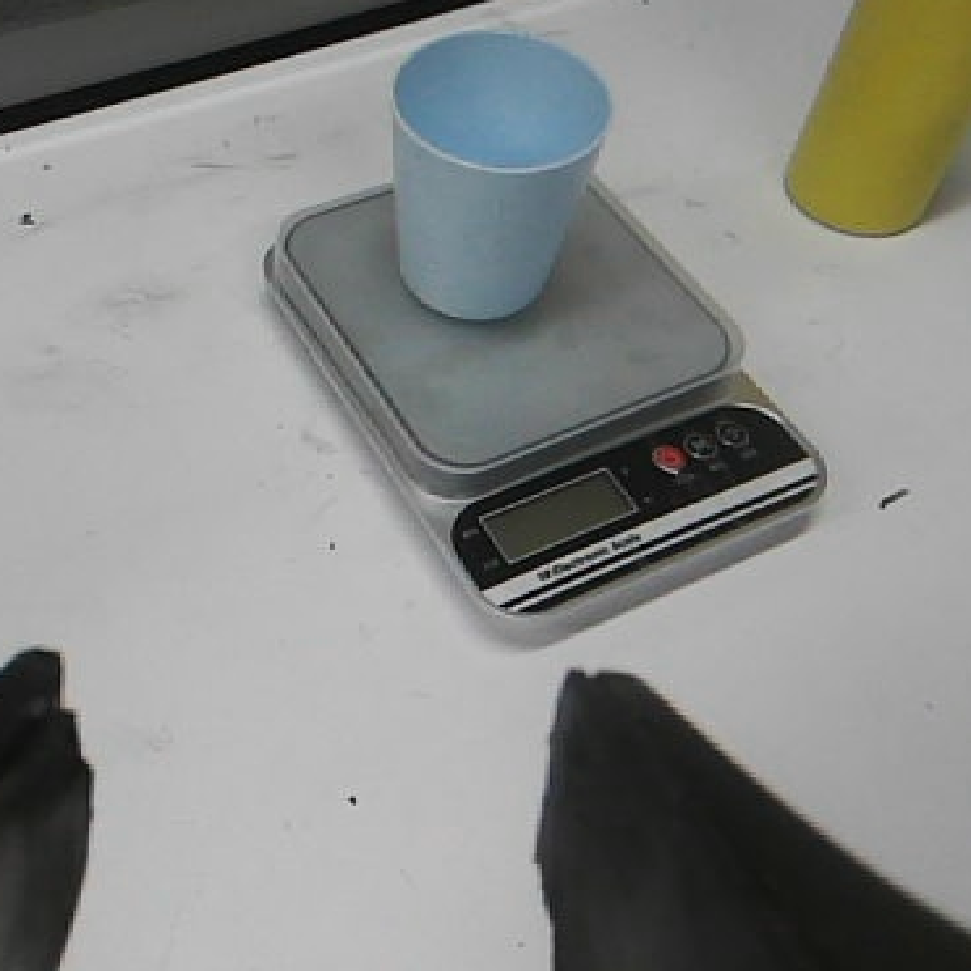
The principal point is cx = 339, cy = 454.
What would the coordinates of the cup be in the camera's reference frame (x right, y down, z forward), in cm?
[6.1, -12.4, 47.4]

